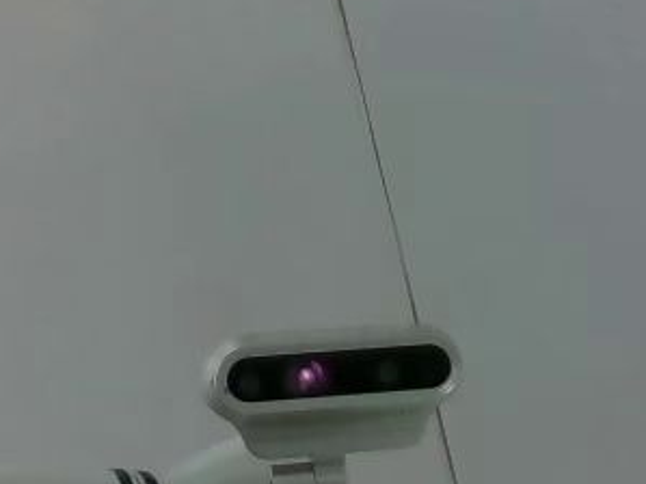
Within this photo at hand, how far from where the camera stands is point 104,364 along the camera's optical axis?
0.81 metres

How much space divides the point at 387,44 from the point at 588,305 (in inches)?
8.19

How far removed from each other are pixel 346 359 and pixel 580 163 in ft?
1.28

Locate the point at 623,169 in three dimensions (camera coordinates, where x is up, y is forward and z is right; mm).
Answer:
(45, 838, 190)

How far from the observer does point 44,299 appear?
0.81 meters

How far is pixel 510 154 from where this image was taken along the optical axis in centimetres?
83.3

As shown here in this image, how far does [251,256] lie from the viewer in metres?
0.82

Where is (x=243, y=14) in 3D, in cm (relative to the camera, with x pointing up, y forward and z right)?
(14.1, 82.9, -5.0)

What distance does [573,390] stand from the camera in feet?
2.71

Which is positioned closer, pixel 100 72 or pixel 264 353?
pixel 264 353

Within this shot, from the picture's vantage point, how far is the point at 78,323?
0.81 metres

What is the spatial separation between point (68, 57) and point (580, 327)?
0.36m

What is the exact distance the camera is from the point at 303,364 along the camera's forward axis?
0.49 m

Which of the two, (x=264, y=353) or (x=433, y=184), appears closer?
(x=264, y=353)

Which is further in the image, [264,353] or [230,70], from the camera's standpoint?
[230,70]

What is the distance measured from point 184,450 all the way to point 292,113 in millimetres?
221

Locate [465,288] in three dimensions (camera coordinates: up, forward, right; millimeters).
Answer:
(-29, 826, 90)

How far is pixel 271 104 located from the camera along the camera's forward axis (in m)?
0.82

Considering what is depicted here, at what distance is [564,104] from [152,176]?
26.3cm

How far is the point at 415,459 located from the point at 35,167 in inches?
11.77

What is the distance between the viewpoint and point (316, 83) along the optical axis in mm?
828
